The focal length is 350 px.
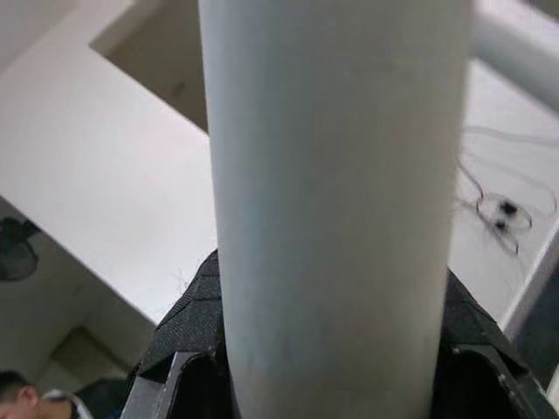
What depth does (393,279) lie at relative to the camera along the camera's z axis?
55 mm

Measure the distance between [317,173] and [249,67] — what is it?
0.018m

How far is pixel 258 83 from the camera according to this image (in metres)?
0.050

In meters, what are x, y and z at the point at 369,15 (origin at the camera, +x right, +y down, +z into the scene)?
(0.012, -0.027, 0.048)

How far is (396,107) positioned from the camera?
50mm

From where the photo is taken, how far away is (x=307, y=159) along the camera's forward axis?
0.050 m

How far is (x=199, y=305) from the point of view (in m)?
0.069

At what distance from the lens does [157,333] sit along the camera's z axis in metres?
0.064

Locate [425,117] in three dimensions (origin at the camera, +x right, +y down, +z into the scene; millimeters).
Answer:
(21, -13, 51)

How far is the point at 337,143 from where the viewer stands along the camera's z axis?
49mm

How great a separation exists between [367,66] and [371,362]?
45mm

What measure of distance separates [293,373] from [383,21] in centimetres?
5.4

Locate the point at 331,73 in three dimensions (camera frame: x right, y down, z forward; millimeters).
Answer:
(7, -18, 48)

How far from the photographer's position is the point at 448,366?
0.062 m

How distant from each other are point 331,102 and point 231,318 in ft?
0.124

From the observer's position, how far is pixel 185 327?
6.6cm

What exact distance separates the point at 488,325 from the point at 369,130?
4.5 cm
